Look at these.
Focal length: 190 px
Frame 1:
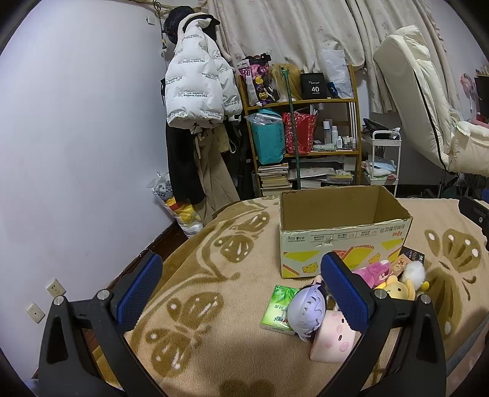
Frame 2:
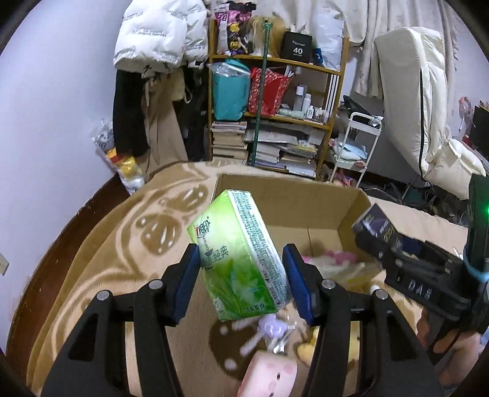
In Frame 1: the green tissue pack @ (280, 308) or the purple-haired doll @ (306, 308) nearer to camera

the purple-haired doll

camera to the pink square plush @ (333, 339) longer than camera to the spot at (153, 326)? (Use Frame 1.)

nope

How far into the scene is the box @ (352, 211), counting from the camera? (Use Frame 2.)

It's 301 mm away.

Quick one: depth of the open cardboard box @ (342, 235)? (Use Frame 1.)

Roughly 253 mm from the viewpoint.

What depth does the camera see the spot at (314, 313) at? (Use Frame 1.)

The spot at (314, 313) sits about 179 mm away.

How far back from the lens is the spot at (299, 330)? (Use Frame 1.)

Depth: 179 mm.

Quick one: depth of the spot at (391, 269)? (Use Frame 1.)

Its depth is about 254 mm.

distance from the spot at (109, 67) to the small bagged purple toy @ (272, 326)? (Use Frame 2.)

The distance is about 1286 mm.

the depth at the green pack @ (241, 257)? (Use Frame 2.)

Approximately 101 mm.

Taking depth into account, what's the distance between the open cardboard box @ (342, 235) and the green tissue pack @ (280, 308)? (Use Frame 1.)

roughly 145 mm

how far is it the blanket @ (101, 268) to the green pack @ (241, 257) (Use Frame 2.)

Roughly 314 mm.

